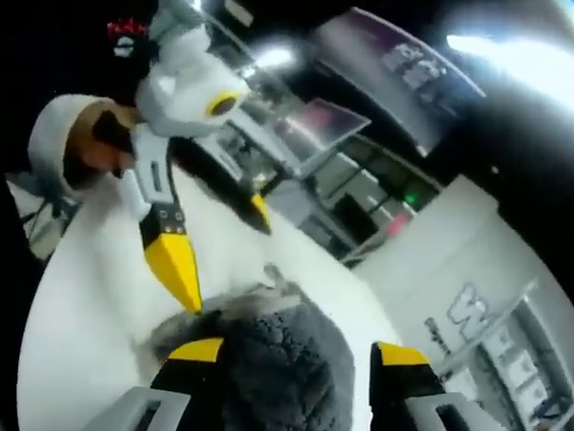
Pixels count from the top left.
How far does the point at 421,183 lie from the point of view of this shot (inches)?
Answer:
~132.4 in
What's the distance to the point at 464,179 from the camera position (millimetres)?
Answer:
~2321 mm
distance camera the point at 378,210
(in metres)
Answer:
~3.705 m
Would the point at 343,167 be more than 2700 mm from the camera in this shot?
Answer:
Yes
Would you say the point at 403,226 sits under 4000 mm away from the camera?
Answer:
Yes
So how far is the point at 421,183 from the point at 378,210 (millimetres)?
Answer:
~909 mm
